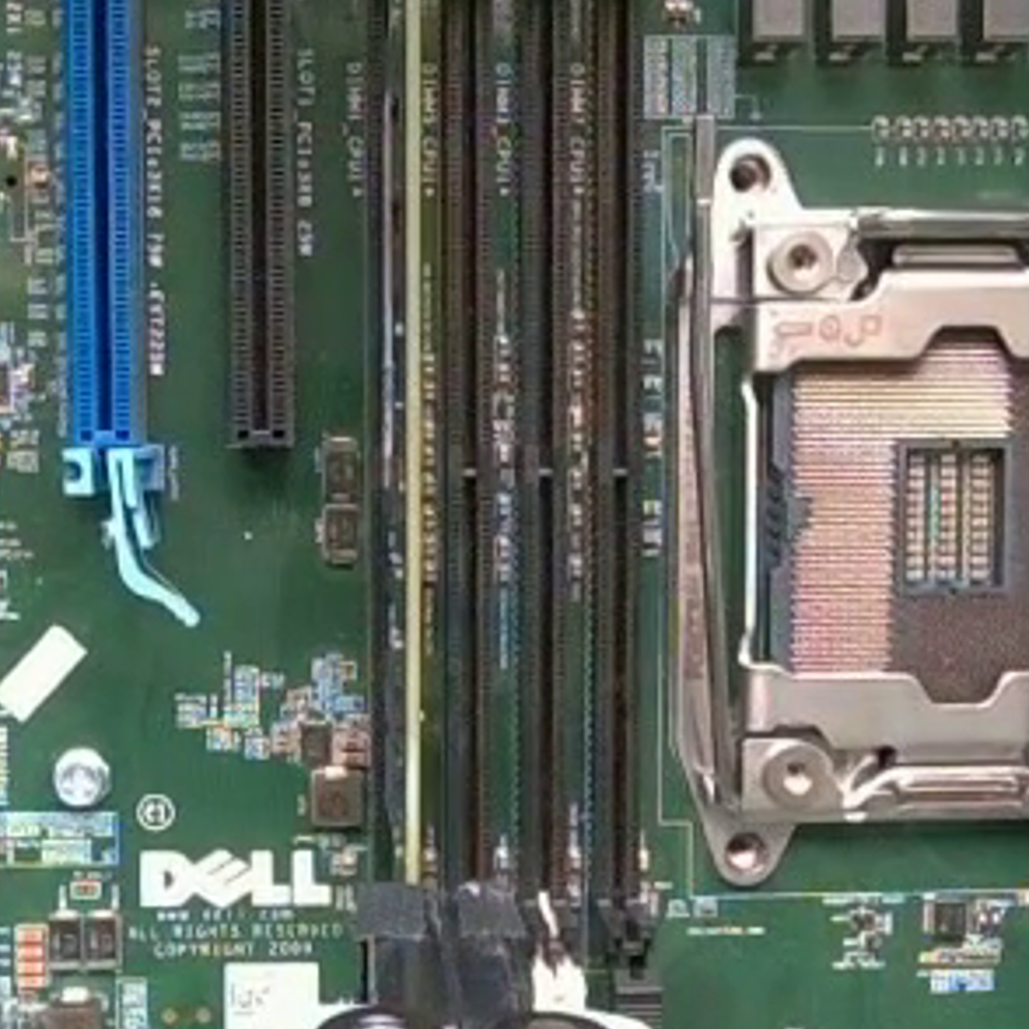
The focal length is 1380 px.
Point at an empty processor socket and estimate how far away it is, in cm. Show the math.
Position in the image: (964, 523)
Edge pixels: (944, 210), (949, 815)
Size in the image = sqrt((949 - 944)**2 + (815 - 210)**2) = 605 px
True size ~ 8.4 cm
Depth = focal length * true size / size in the image = 1380 * 8.4 / 605 = 19.2 cm
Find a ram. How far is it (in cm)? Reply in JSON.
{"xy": [418, 348], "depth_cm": 18.7}
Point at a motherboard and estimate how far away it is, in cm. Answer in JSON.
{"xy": [141, 698], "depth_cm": 19.3}
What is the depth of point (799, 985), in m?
0.197
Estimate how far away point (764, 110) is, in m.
0.191
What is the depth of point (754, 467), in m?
0.190
